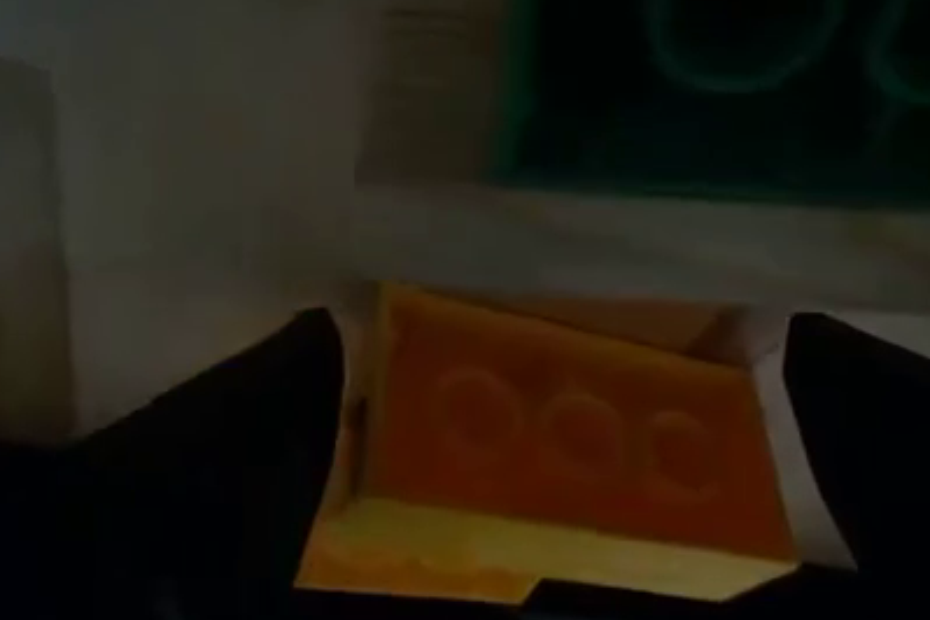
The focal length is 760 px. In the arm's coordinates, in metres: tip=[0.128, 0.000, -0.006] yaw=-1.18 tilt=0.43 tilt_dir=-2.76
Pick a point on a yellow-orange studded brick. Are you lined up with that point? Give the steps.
Yellow-orange studded brick: at (560, 460)
Where the gripper would land: (578, 353)
Offset right in the picture ~ -0.004 m
Offset up in the picture ~ -0.001 m
Picture right, in the arm's axes = (cos(yaw), sin(yaw)) = (cos(-1.18), sin(-1.18)) = (0.381, -0.925)
Picture up, in the arm's axes = (-sin(yaw), cos(yaw)) = (0.925, 0.381)
Move = offset right * picture right + offset up * picture up = -0.004 * (0.381, -0.925) + (-0.001) * (0.925, 0.381) = (-0.002, 0.003) m
Goal = tip + move = (0.128, 0.000) + (-0.002, 0.003) = (0.126, 0.003) m
Distance to move = sqrt((-0.002)**2 + 0.003**2) = 0.004 m
Lined up (within 0.02 m)? 0.004 < 0.02, so yes
